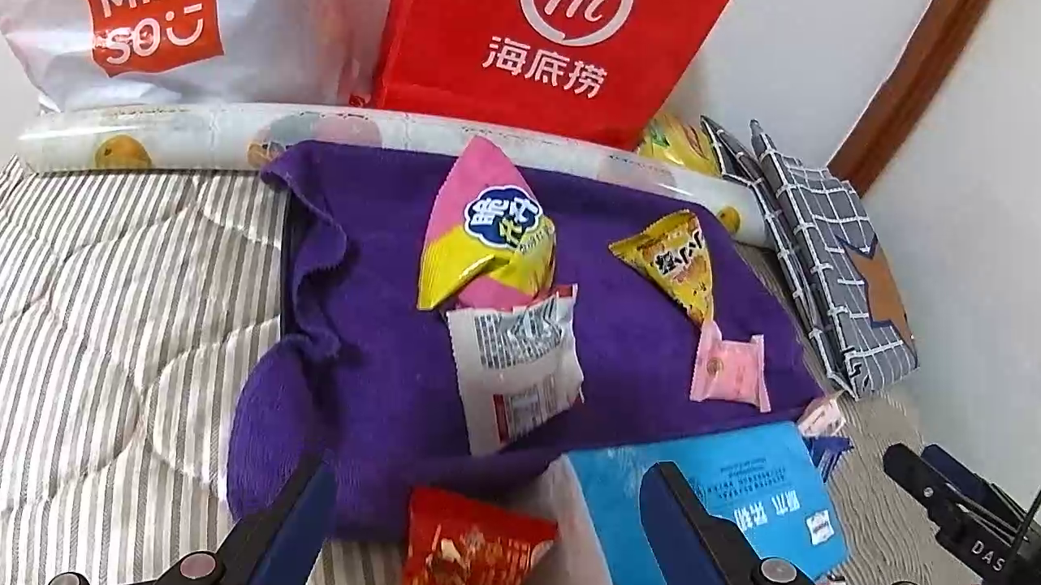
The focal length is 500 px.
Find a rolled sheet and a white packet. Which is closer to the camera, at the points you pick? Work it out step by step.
Rolled sheet: pixel (195, 142), depth ~ 25.0 cm
White packet: pixel (520, 369), depth ~ 21.9 cm
Compare the depths: 21.9 < 25.0
Closer: white packet
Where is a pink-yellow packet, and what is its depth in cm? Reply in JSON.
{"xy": [487, 231], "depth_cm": 22.2}
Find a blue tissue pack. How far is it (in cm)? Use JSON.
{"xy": [628, 555], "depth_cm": 15.7}
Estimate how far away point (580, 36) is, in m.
0.32
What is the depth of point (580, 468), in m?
0.18
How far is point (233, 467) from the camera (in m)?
0.17
